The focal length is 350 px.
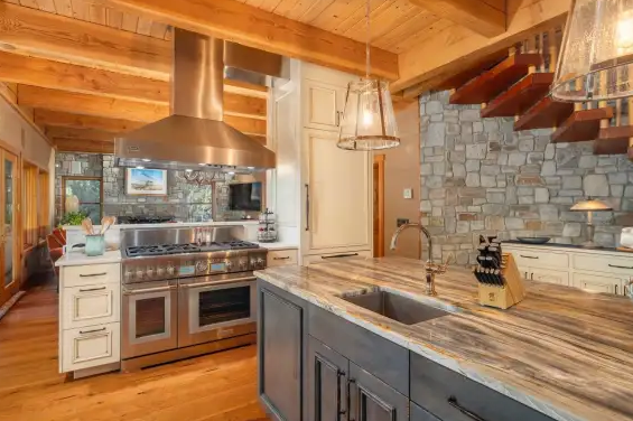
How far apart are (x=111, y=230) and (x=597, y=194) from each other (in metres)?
4.76

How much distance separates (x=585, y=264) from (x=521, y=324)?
2773mm

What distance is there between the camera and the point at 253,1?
8.77ft

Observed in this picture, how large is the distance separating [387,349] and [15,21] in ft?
11.6

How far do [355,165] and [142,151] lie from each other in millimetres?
1989

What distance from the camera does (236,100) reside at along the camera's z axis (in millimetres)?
5072

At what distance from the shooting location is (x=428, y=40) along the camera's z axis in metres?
3.33

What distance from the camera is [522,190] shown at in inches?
158

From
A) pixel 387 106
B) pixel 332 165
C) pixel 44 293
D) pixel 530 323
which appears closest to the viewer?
pixel 530 323

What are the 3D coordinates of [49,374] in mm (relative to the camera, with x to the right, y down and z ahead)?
(-2001, 1231, 2558)

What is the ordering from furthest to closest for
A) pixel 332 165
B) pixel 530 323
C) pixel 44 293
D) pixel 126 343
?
pixel 44 293
pixel 332 165
pixel 126 343
pixel 530 323

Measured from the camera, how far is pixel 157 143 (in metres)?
2.65

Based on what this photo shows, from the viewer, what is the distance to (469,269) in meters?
2.06

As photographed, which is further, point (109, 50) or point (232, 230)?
point (232, 230)

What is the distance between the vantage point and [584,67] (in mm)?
1138

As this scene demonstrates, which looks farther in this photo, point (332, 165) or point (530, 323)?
point (332, 165)

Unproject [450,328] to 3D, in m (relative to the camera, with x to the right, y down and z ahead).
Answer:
(0.42, 0.37, 1.09)

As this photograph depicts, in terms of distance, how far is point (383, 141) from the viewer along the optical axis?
78.0 inches

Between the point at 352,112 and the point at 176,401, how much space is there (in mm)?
2132

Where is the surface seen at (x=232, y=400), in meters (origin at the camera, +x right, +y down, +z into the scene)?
(-0.55, 1.25, 2.26)

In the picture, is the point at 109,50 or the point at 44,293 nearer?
the point at 109,50

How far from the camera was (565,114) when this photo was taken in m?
3.29

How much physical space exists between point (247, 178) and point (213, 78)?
4.89m
